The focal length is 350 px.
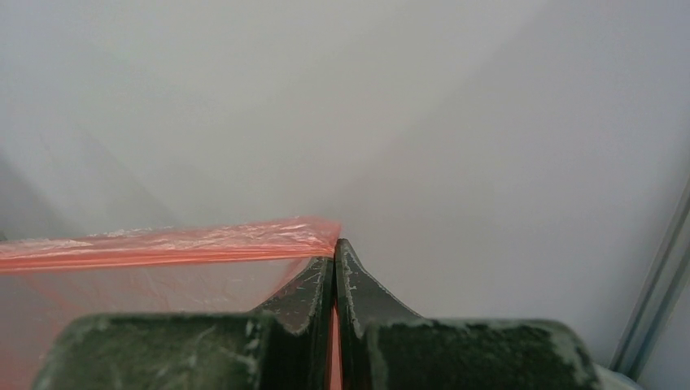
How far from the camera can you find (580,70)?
1.390 ft

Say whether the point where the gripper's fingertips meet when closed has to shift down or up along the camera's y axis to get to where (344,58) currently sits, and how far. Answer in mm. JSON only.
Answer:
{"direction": "up", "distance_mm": 203}

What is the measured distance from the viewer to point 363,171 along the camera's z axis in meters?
0.53

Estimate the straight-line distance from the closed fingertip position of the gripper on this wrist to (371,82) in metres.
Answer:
0.37

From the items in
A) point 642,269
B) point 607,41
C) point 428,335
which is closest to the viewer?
point 428,335

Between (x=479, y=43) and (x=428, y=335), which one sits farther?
(x=479, y=43)

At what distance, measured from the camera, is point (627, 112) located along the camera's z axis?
1.432ft

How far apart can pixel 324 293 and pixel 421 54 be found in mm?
425

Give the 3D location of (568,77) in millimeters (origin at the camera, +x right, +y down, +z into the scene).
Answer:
(275, -148, 430)

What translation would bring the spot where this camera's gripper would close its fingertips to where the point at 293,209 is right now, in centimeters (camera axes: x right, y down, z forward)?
(-8.3, -0.1, 43.8)

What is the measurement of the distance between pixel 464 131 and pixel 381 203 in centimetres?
16.4

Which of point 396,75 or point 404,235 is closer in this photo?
point 396,75

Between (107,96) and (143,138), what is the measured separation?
0.258 feet

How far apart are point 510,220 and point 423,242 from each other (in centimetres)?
13.7

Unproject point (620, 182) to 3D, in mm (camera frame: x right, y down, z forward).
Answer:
(379, -21, 479)

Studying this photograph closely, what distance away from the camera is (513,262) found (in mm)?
570

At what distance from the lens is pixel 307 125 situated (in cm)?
51.4

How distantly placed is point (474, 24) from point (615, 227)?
1.186 ft

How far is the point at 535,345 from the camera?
1.26 inches

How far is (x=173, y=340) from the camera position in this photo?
32 mm

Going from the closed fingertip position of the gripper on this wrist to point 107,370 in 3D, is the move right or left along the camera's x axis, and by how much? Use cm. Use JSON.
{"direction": "left", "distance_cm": 1.7}

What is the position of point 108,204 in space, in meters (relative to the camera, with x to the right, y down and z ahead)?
(-0.438, 0.013, 0.645)

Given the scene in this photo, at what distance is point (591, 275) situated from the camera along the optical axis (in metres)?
0.56

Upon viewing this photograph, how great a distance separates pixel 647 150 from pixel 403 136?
0.32 m

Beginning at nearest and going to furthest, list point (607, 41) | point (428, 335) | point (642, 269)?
point (428, 335) < point (607, 41) < point (642, 269)

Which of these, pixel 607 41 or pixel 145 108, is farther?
pixel 145 108

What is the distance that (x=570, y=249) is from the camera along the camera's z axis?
0.54 m
